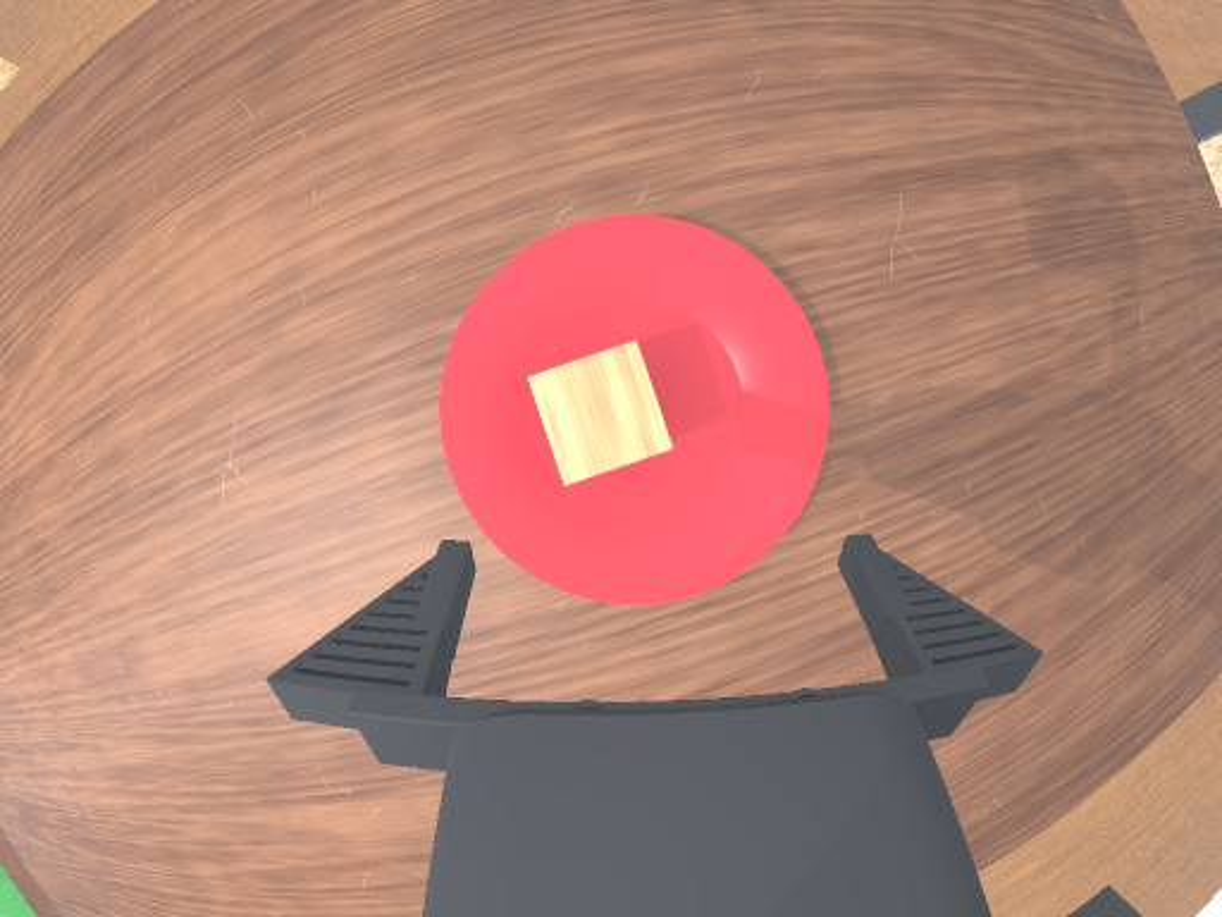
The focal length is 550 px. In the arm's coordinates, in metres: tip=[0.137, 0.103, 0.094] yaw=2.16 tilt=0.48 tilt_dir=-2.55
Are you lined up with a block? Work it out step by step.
Block: at (600, 411)
Where the gripper would land: (633, 491)
Gap right in the image: about -0.016 m
Gap up in the image: about 0.037 m
Image right, in the arm's axes = (cos(yaw), sin(yaw)) = (cos(2.16), sin(2.16)) = (-0.556, 0.831)
Image up, in the arm's axes = (-sin(yaw), cos(yaw)) = (-0.831, -0.556)
Move = gap right * image right + gap up * image up = -0.016 * (-0.556, 0.831) + 0.037 * (-0.831, -0.556) = (-0.022, -0.034) m
Goal = tip + move = (0.137, 0.103) + (-0.022, -0.034) = (0.115, 0.069) m
Distance to move = sqrt((-0.022)^2 + (-0.034)^2) = 0.040 m
Lined up (within 0.02 m)? 0.040 >= 0.02, so no
